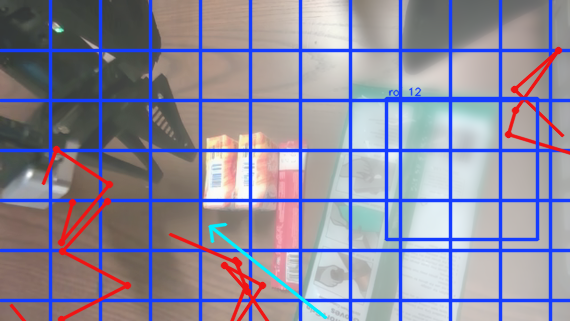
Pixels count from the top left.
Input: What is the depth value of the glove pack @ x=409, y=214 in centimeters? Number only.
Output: 26.4
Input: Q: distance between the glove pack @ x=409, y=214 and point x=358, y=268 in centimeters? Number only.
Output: 6.8
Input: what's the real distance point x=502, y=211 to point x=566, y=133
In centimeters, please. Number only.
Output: 8.2
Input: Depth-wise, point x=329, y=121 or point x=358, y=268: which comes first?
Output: point x=358, y=268
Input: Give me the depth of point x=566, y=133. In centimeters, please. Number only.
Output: 20.8
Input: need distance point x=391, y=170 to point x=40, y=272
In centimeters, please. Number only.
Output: 48.5
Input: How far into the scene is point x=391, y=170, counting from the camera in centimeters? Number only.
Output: 27.5
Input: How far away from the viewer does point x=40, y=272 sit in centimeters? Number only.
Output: 40.3
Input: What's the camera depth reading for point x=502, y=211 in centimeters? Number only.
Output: 25.6
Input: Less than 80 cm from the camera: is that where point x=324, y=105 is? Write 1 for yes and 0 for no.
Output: 1
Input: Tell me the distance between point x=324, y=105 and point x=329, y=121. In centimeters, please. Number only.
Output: 2.0
